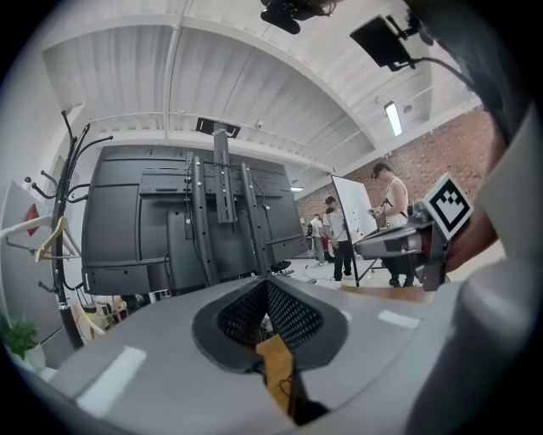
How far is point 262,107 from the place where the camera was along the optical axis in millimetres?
1508

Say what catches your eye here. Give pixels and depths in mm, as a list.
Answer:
- whiteboard [353,200]: 1560 mm

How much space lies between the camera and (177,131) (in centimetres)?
147.0

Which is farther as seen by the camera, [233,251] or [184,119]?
[184,119]

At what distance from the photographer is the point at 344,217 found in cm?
133.8

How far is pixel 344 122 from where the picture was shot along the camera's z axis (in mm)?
1935

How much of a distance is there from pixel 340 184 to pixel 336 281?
1.797 metres

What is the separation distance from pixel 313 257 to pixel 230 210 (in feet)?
12.874

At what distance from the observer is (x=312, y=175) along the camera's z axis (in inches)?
149.45

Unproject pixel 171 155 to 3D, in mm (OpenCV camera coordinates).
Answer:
(-486, -309, 519)

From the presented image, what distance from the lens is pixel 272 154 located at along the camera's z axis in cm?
237.8

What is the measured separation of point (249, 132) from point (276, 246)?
207.8 centimetres

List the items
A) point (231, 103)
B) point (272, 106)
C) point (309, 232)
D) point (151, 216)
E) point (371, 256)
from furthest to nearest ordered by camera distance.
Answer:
point (309, 232)
point (272, 106)
point (231, 103)
point (151, 216)
point (371, 256)

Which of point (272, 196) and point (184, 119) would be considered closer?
point (272, 196)

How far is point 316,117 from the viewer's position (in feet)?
5.938

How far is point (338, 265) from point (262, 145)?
268.4cm

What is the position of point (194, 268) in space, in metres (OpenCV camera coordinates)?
(-0.275, 0.197, 0.421)

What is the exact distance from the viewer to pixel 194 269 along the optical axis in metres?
0.420
